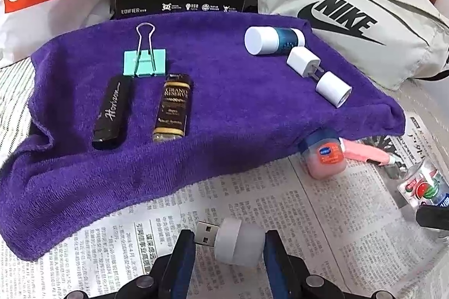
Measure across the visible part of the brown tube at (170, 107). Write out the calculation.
Physical span ≈ 2.4 cm
Endpoints: (158, 105), (189, 111)
Span in the image = √((189 − 158)² + (111 − 105)²) = 32 px
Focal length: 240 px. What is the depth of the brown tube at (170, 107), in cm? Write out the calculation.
Depth = focal length × physical span / span in the image = 240 × 2.4 / 32 = 18.0 cm
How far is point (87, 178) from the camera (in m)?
0.110
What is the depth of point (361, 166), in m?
0.201
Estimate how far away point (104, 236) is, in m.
0.127
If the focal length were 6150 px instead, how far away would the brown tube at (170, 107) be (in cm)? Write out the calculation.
Depth = focal length × physical span / span in the image = 6150 × 2.4 / 32 = 461.2 cm
